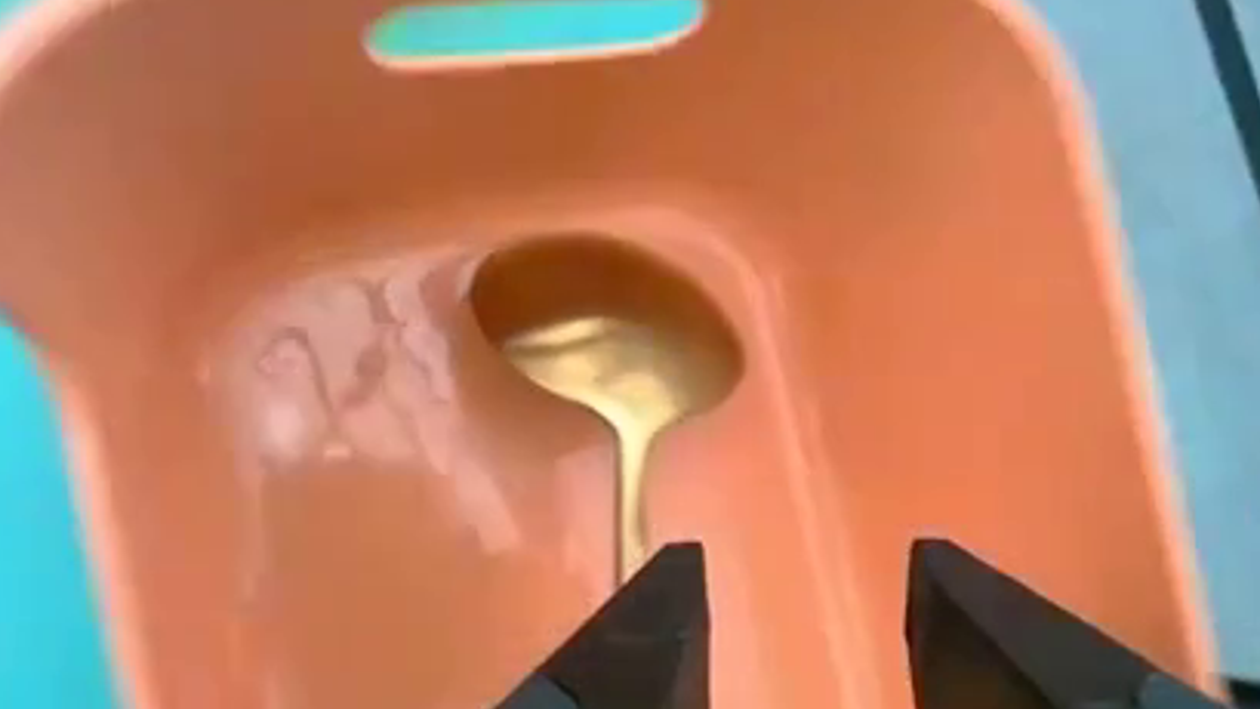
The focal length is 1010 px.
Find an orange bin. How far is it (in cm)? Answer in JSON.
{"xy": [226, 195], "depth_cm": 14.7}
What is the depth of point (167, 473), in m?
0.15
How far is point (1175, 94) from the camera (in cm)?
142.7
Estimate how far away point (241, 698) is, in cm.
16.2
